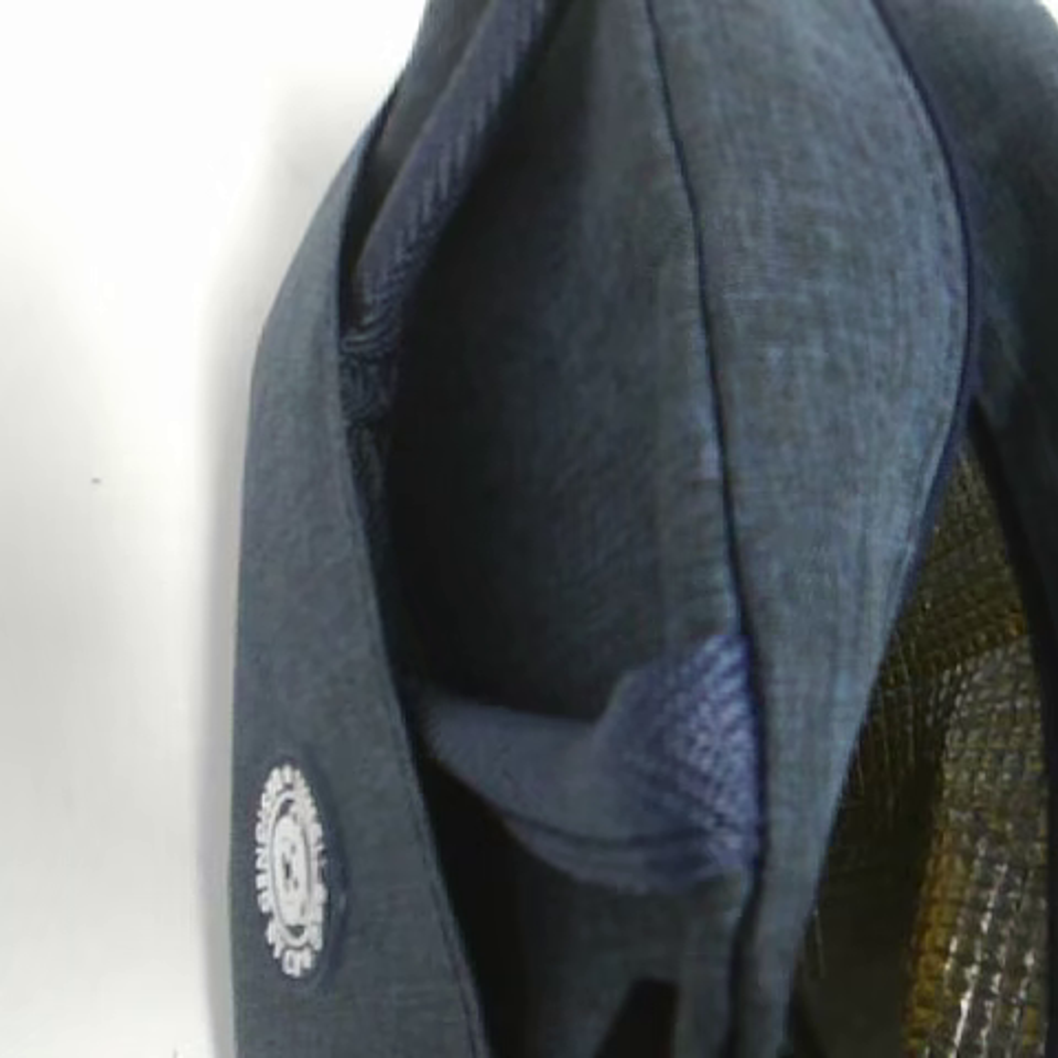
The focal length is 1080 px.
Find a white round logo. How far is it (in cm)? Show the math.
Position in the image: (294, 898)
Edges: (283, 763), (299, 979)
Apparent span = sqrt((299 - 283)^2 + (979 - 763)^2) = 217 px
Actual span ≈ 3.5 cm
Distance from the camera = focal length * actual span / apparent span = 1080 * 3.5 / 217 = 17.4 cm
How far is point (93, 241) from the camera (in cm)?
28.7
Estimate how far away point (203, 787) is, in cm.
24.5
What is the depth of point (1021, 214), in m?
0.15
